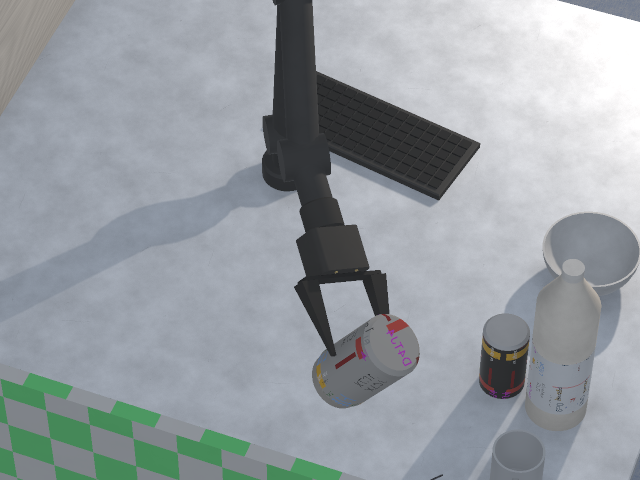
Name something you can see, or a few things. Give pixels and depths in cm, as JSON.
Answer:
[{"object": "can", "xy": [504, 356], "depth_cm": 332.9}, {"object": "bowl", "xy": [595, 248], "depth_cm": 357.8}]

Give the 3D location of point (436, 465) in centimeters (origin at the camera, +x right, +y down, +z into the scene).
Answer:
(16.3, 31.6, 333.6)

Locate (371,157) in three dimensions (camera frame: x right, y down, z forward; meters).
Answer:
(0.080, -0.128, 3.689)

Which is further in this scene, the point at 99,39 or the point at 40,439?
the point at 99,39

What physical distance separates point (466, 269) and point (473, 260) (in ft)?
0.07

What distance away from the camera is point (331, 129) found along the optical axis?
3.73 meters

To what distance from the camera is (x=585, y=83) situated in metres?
3.82

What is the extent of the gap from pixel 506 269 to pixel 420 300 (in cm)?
14.3

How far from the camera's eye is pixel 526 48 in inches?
152.23

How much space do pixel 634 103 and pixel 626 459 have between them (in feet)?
2.27

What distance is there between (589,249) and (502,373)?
31.7 centimetres

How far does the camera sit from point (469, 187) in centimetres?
367.2

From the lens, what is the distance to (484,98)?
12.448ft

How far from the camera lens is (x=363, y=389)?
10.438 feet

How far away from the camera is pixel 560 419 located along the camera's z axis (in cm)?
335.3

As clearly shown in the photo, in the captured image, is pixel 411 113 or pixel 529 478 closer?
pixel 529 478

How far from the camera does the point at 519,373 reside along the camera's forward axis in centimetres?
337.1
